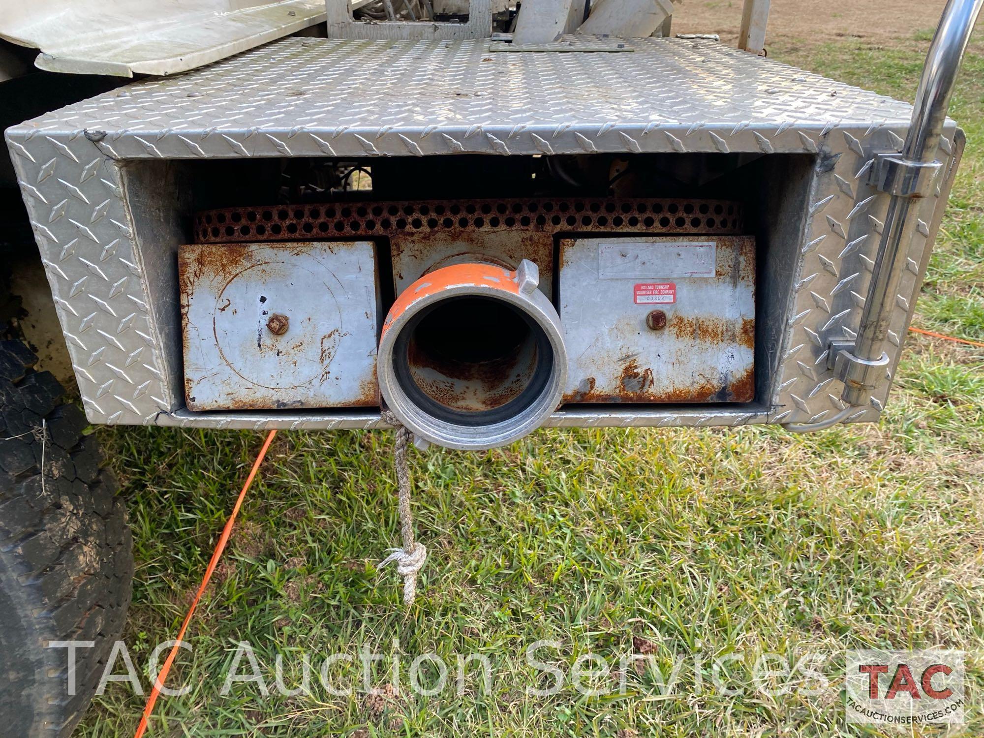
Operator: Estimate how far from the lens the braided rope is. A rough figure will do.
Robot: About 1044mm.
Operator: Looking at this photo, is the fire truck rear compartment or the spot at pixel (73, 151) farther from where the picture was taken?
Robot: The fire truck rear compartment is the farther one.
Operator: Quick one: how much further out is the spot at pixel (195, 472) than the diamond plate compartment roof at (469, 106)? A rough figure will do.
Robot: by 490mm
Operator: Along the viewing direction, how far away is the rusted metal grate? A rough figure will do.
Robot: Maybe 974mm.
